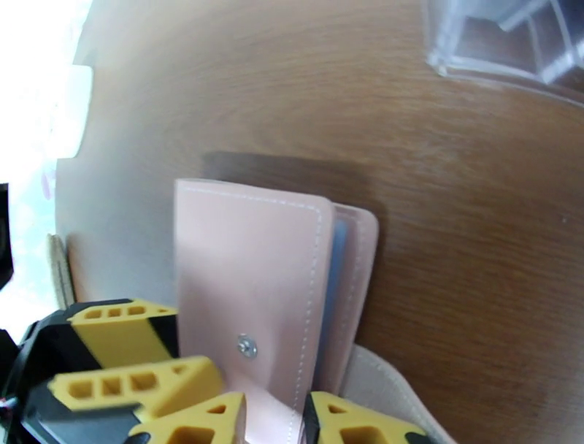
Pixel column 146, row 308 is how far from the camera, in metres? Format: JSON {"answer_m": 0.137}
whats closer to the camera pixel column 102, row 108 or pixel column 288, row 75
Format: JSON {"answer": "pixel column 288, row 75"}
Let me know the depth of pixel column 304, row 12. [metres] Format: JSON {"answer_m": 0.088}
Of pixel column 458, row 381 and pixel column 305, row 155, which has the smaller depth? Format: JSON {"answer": "pixel column 458, row 381"}
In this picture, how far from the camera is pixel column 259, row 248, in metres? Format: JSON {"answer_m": 0.090}
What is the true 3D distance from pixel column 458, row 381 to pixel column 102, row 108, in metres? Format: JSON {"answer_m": 0.304}
